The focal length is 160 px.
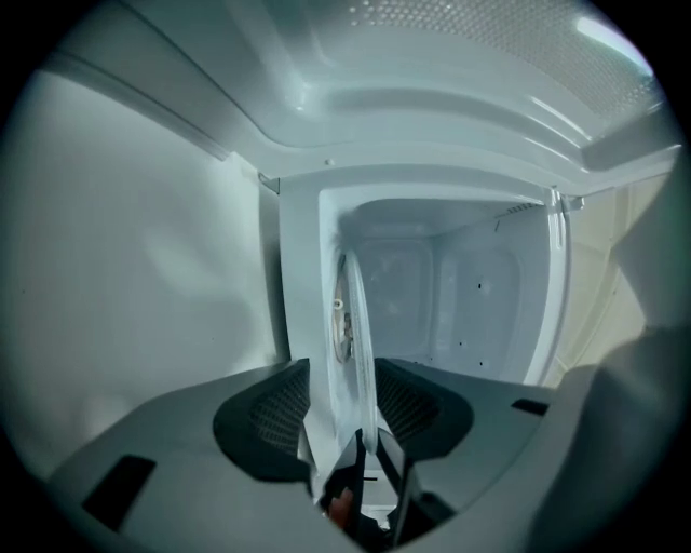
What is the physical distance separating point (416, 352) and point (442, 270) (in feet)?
0.681

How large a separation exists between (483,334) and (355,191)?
0.249 metres

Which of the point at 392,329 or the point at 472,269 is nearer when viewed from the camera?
the point at 472,269

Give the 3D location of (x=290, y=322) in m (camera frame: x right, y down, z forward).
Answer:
(-0.039, 0.030, 0.105)

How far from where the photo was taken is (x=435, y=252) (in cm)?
31.1

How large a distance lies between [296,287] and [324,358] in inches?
2.31

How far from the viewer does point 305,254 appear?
98 mm

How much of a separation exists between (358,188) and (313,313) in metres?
0.083

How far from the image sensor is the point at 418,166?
0.070 m

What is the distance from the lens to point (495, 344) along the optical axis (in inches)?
6.14

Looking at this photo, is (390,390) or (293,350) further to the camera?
(293,350)

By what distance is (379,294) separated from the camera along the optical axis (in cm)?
36.2

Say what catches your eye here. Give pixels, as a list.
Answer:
- clear glass turntable plate [361,335]

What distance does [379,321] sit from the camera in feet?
1.215

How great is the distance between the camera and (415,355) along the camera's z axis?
1.166 feet

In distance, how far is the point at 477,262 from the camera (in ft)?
0.634

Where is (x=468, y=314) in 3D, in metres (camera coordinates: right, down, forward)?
(0.199, 0.061, 0.231)

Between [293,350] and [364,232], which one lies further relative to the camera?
[364,232]
